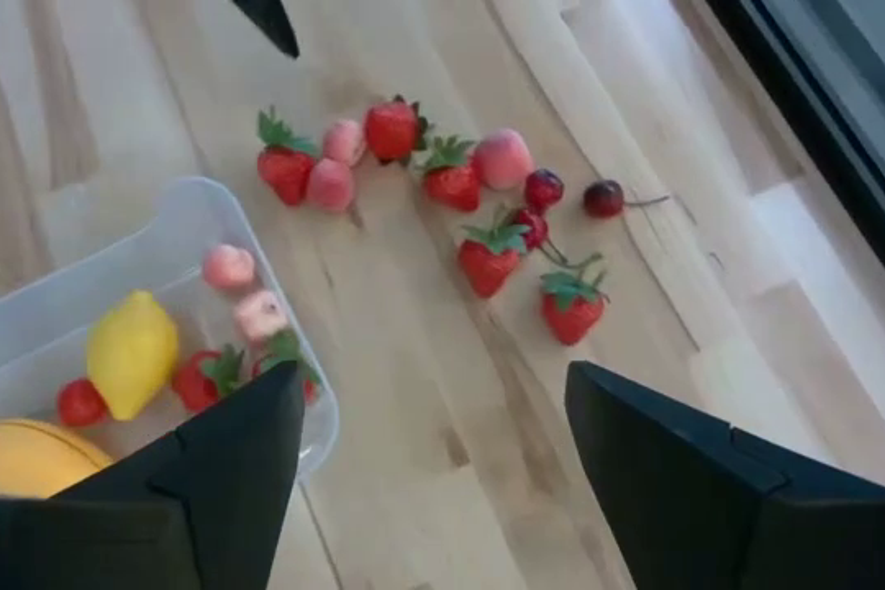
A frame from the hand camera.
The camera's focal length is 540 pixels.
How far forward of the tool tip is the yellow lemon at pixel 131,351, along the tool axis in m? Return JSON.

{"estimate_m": 0.133}

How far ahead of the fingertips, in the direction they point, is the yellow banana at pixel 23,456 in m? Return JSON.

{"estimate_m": 0.109}

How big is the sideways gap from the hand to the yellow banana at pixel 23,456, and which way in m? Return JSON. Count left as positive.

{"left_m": 0.187}

